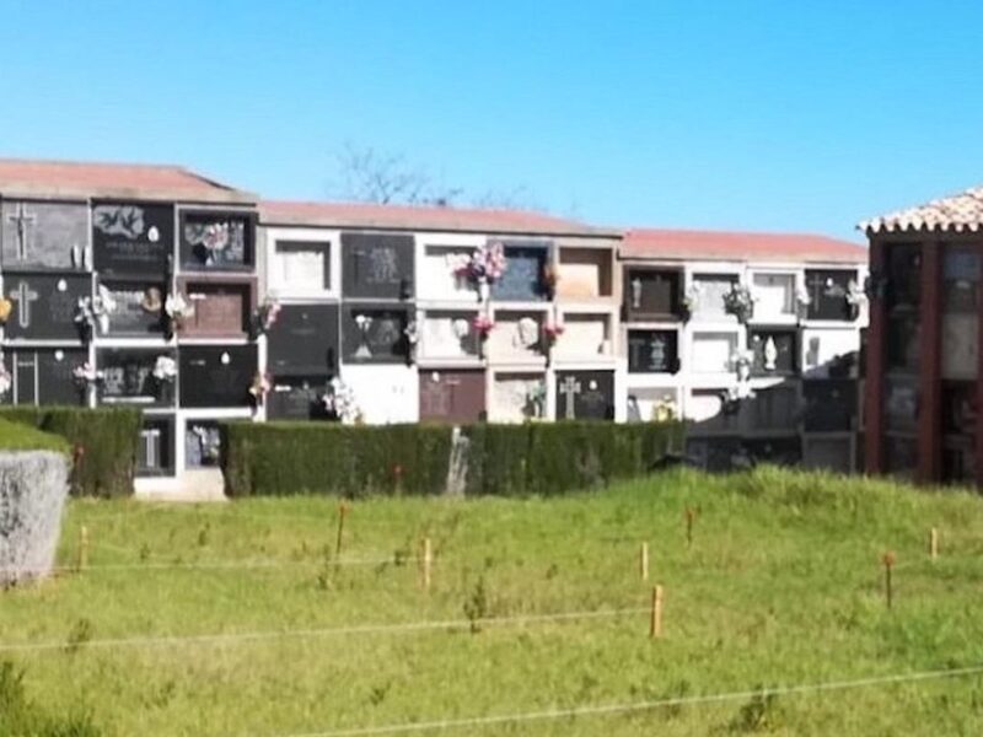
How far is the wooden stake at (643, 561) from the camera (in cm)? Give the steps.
Edge pixels: (644, 542), (644, 581)
Real size ~ 30.9 cm
Apparent size = 581 - 542 = 39 px
Focal length ~ 1620 px
Depth = focal length * real size / apparent size = 1620 * 30.9 / 39 = 1283.5 cm
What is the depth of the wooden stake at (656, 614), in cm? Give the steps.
Edge pixels: (657, 584), (655, 637)
Real size ~ 33.1 cm
Apparent size = sqrt((657 - 655)**2 + (637 - 584)**2) = 53 px
Depth = focal length * real size / apparent size = 1620 * 33.1 / 53 = 1011.7 cm
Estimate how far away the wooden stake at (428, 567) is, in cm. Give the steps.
Edge pixels: (428, 537), (426, 590)
Real size ~ 39.7 cm
Apparent size = sqrt((428 - 426)**2 + (590 - 537)**2) = 53 px
Depth = focal length * real size / apparent size = 1620 * 39.7 / 53 = 1213.5 cm
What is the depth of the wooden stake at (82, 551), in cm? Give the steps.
Edge pixels: (85, 524), (81, 572)
Real size ~ 38.8 cm
Apparent size = sqrt((85 - 81)**2 + (572 - 524)**2) = 48 px
Depth = focal length * real size / apparent size = 1620 * 38.8 / 48 = 1309.5 cm
